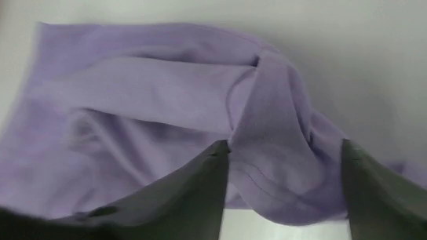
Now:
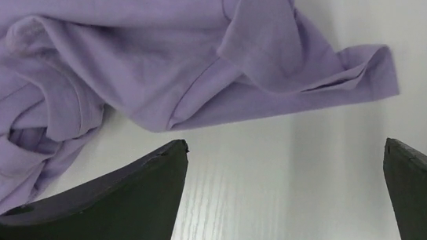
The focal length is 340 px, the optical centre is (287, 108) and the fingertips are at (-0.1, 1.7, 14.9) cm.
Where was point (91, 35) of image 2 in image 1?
[132, 123]
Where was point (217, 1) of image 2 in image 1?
[224, 120]
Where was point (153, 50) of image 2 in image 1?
[190, 134]
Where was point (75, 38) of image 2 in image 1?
[119, 128]
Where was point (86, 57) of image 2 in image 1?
[129, 146]
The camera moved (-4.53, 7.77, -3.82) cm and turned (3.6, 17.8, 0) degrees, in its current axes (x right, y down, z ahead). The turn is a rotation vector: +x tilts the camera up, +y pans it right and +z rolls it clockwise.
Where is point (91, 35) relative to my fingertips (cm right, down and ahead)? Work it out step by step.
Match in image 1: (132, 123)
Lens distortion: small
Corrected for the turn = (132, 123) rotated by (-3.6, -17.8, 0) degrees = (-24, 151)
Shift in y = 151 - 35 = 116 px
Pixels from centre = 151 - 108 = 43 px
Depth = (focal length · move down - pixels from centre · move ahead) / shift = (340 · 7.77 - 43 · (-3.82)) / 116 = (2641.8 - (-164.26)) / 116 = 2806.06 / 116 = 24.2 cm
Right of the camera = (x - centre x) · depth / focal length = (91 - 287) · 24.2 / 340 = -14.0 cm
Down from the camera = (y - centre y) · depth / focal length = (35 - 108) · 24.2 / 340 = -5.2 cm
Offset = (right, down, depth) - fingertips = (-14.0, -5.2, 24.2) - (-0.1, 1.7, 14.9) = (-13.9, -6.9, 9.3) cm
Would closing now pinch that exact spot? no
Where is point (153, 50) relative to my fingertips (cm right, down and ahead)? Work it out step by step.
Match in image 1: (190, 134)
Lens distortion: small
Corrected for the turn = (190, 134) rotated by (-3.6, -17.8, 0) degrees = (59, 162)
Shift in y = 162 - 50 = 112 px
Pixels from centre = 162 - 108 = 54 px
Depth = (focal length · move down - pixels from centre · move ahead) / shift = (340 · 7.77 - 54 · (-3.82)) / 112 = (2641.8 - (-206.28)) / 112 = 2848.08 / 112 = 25.4 cm
Right of the camera = (x - centre x) · depth / focal length = (153 - 287) · 25.4 / 340 = -10.0 cm
Down from the camera = (y - centre y) · depth / focal length = (50 - 108) · 25.4 / 340 = -4.3 cm
Offset = (right, down, depth) - fingertips = (-10.0, -4.3, 25.4) - (-0.1, 1.7, 14.9) = (-9.9, -6.0, 10.5) cm
Would closing now pinch that exact spot? no
